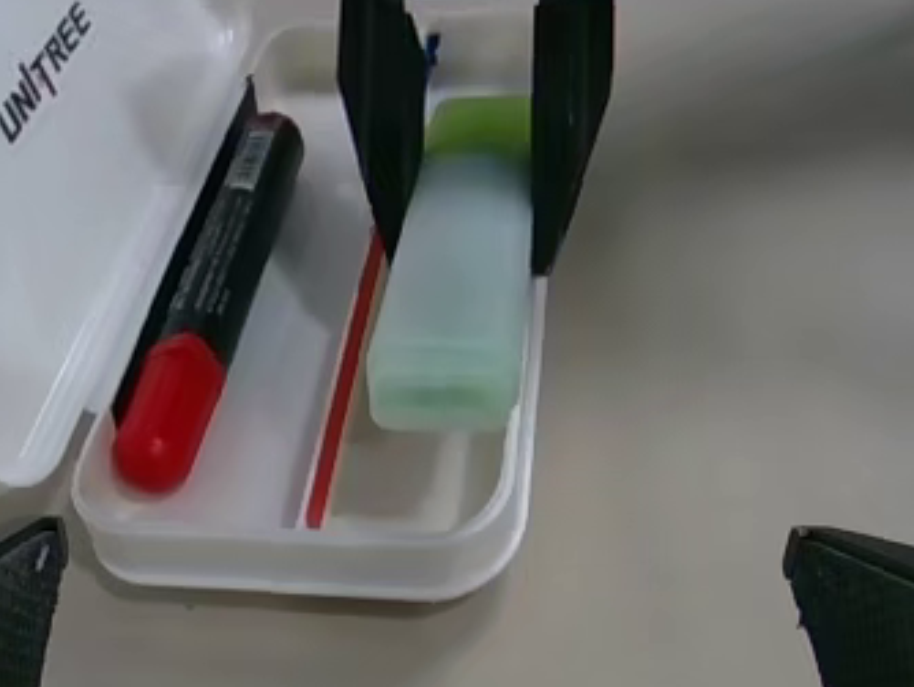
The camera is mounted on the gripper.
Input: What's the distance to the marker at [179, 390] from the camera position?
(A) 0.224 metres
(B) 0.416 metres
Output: (A) 0.224 metres
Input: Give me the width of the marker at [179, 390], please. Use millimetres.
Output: 16 millimetres
